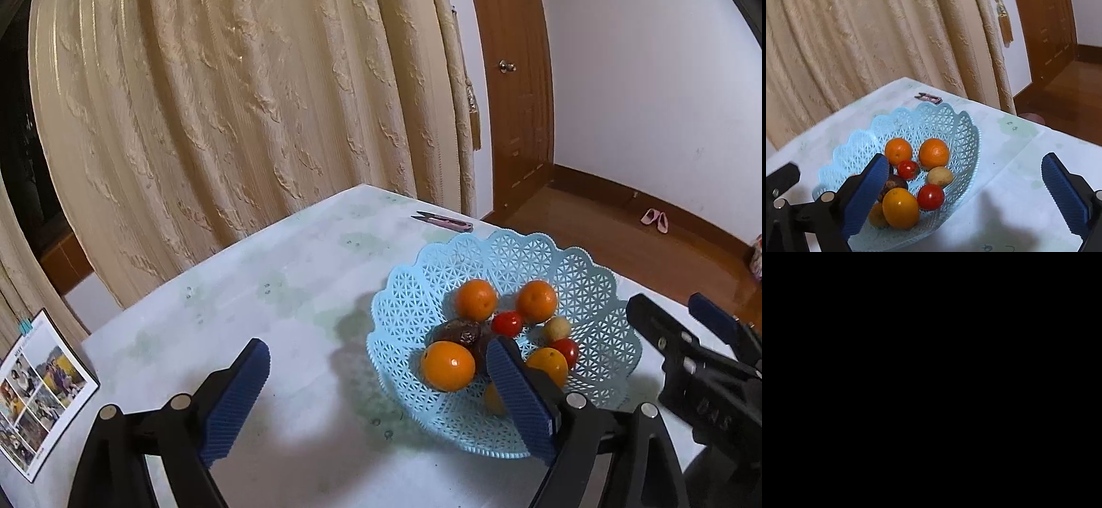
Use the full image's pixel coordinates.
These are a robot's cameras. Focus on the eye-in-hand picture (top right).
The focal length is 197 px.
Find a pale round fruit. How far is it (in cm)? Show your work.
Location: (940, 176)
Edges: (928, 172), (952, 181)
Apparent size = sqrt((952 - 928)**2 + (181 - 172)**2) = 26 px
Real size ~ 2.7 cm
Depth = focal length * real size / apparent size = 197 * 2.7 / 26 = 20.5 cm
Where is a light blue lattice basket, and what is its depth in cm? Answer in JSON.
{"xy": [946, 125], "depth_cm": 25.5}
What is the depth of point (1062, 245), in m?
0.111
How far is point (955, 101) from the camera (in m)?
0.376
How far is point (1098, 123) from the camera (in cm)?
116.1
